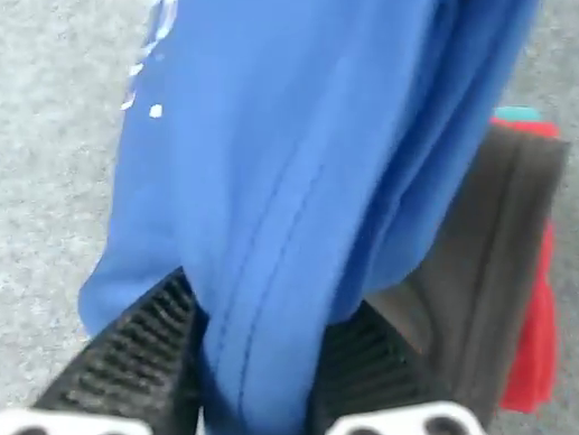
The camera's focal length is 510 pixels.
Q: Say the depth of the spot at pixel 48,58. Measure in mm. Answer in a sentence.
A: It's about 307 mm away.
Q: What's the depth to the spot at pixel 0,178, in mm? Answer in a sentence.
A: The camera is 305 mm from the spot at pixel 0,178.
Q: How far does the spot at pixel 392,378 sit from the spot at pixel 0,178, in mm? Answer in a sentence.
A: That's roughly 292 mm.
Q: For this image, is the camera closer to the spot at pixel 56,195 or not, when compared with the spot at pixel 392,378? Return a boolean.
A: False
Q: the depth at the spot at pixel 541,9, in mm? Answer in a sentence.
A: The camera is 298 mm from the spot at pixel 541,9.
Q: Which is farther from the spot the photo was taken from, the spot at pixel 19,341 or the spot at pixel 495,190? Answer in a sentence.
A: That's the spot at pixel 19,341.
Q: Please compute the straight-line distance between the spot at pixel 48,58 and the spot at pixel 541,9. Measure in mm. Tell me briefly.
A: Straight line: 297 mm.
